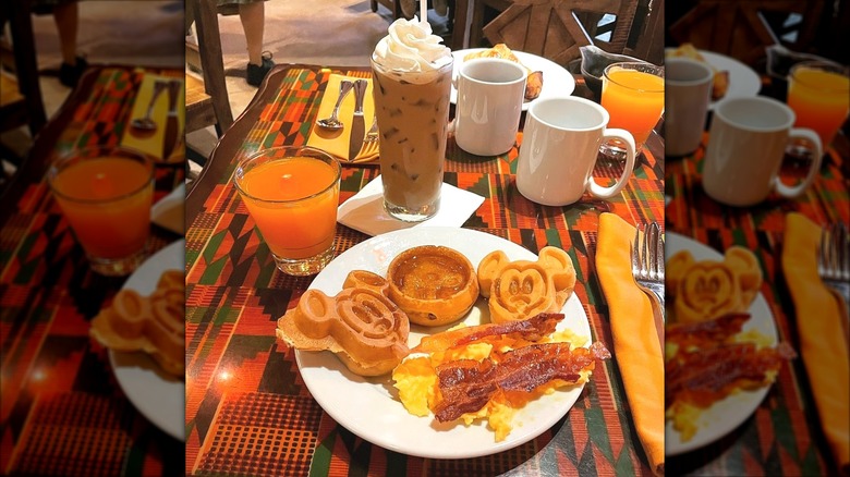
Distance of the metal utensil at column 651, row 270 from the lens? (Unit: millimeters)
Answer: 584
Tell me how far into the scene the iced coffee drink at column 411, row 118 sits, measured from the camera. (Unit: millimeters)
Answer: 651
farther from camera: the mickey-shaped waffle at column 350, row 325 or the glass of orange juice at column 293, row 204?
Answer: glass of orange juice
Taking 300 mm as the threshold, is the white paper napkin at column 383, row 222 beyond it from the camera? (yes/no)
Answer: Yes
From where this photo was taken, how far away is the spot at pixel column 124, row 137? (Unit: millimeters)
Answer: 261
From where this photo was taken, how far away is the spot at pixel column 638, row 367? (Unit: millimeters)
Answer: 518
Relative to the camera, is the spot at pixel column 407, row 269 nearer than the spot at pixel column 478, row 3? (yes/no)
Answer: Yes
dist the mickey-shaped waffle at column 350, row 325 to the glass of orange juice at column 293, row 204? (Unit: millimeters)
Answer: 146
